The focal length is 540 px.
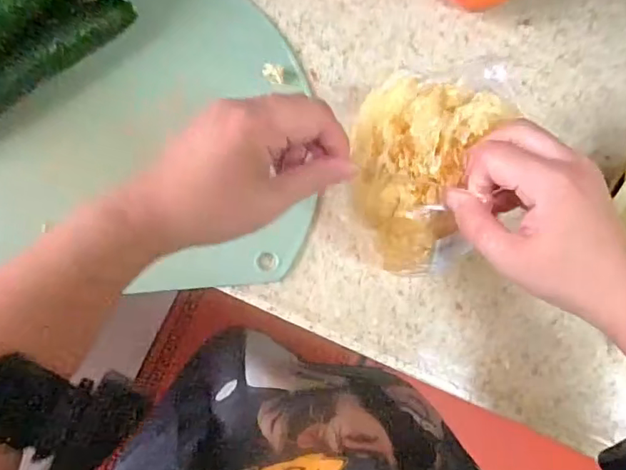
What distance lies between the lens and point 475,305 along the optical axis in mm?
459

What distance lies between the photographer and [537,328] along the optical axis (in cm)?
45.4

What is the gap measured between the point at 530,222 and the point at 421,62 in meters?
0.263

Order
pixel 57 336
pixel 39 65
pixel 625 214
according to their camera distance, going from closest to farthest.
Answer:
pixel 57 336 < pixel 625 214 < pixel 39 65

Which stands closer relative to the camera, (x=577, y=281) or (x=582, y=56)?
(x=577, y=281)

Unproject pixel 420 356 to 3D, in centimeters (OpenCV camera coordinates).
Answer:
(9.4, 10.6, 45.3)

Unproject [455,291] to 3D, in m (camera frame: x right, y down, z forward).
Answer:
(0.128, 0.051, 0.464)

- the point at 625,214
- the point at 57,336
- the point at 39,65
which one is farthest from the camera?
the point at 39,65

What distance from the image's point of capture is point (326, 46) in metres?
0.503

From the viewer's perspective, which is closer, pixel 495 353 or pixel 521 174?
pixel 521 174

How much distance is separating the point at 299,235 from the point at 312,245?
1.4 centimetres

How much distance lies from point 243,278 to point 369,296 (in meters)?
0.108

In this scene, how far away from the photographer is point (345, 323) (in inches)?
18.25

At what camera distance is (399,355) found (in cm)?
45.3

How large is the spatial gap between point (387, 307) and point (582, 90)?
0.916 ft

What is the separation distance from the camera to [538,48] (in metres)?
0.504

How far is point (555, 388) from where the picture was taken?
44.7 centimetres

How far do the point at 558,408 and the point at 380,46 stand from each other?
36.3 centimetres

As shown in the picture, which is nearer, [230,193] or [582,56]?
[230,193]

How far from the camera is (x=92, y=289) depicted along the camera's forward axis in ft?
0.916

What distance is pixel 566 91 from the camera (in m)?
0.499

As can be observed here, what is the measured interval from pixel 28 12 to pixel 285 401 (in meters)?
0.352

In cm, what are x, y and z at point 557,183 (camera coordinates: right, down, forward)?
(13.0, -2.7, 27.5)
